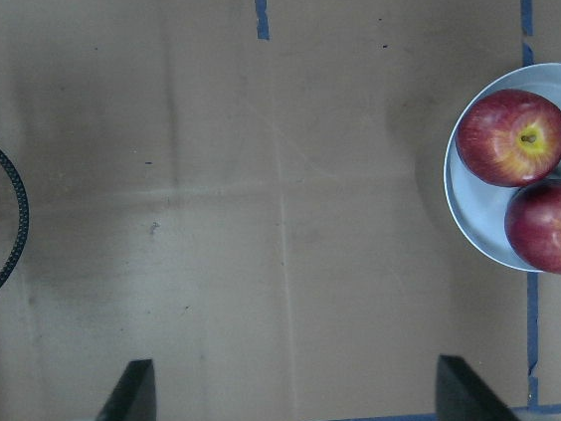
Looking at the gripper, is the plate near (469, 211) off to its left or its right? Right
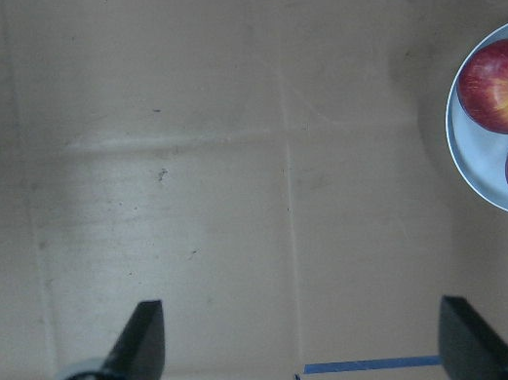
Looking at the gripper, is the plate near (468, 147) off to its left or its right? Right
